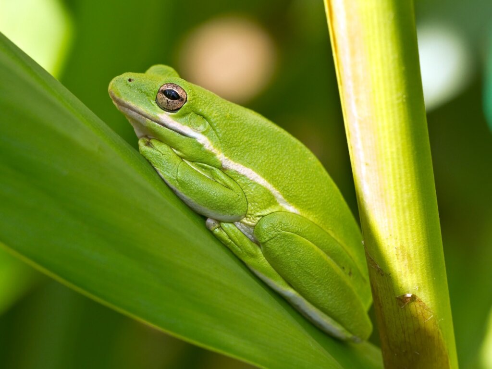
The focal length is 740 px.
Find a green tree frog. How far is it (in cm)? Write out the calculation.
Position in the image: (254, 195)
Edge pixels: (134, 73), (370, 330)
Size in pixels = √((370 − 134)² + (330 − 73)²) = 349 px
Actual size ≈ 4.7 cm
Distance from the camera = focal length × actual size ÷ size in pixels = 740 × 4.7 ÷ 349 = 10.0 cm
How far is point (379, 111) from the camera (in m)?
0.069
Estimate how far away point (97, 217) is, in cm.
6.5
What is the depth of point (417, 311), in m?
0.076
